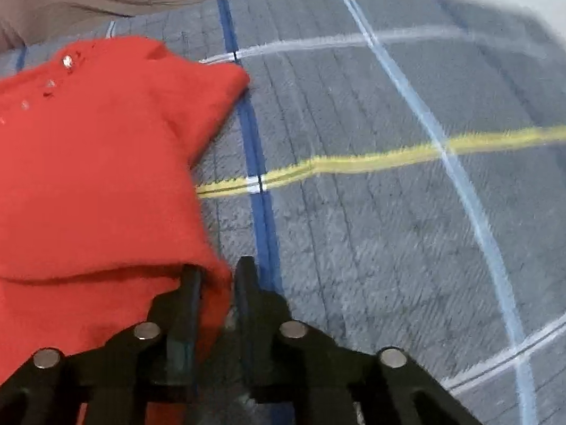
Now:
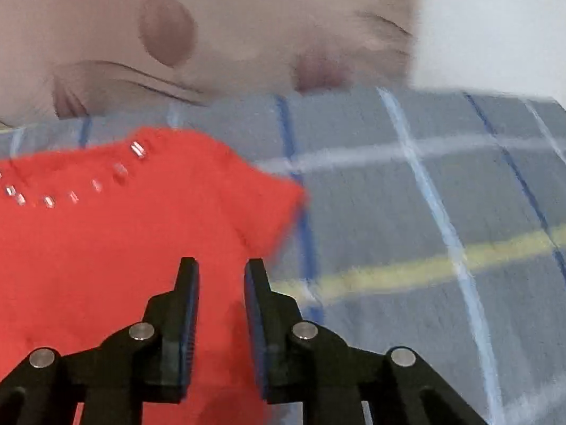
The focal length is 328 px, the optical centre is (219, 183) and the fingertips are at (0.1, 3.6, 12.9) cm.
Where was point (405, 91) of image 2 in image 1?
out of view
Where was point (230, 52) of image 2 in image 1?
out of view
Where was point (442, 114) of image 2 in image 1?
[406, 8]
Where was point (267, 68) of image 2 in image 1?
out of view
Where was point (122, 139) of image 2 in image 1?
[53, 57]
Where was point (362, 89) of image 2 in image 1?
out of view
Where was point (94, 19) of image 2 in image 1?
out of view
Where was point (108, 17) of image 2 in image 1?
out of view
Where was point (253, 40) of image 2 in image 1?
out of view
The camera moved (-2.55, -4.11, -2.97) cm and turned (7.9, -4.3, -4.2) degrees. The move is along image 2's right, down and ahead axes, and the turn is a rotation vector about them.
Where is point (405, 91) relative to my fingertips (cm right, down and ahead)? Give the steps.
Same point in image 1: out of view, so can't triangulate
Depth ≈ 27.9 cm
Right of the camera ≈ 18.5 cm
Down from the camera ≈ -9.1 cm
From the fingertips = (right, down, depth) - fingertips = (18.5, -9.1, 27.9) - (0.1, 3.6, 12.9) = (18.4, -12.7, 15.0) cm
If I closed now, would that point be between the fingertips? no
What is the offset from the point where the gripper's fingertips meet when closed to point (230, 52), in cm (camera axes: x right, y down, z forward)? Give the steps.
Same point in image 1: out of view, so can't triangulate
Depth ≈ 28.6 cm
Right of the camera ≈ 1.0 cm
Down from the camera ≈ -12.1 cm
From the fingertips = (right, down, depth) - fingertips = (1.0, -12.1, 28.6) - (0.1, 3.6, 12.9) = (0.9, -15.7, 15.7) cm
If I closed now, would that point be between the fingertips? no
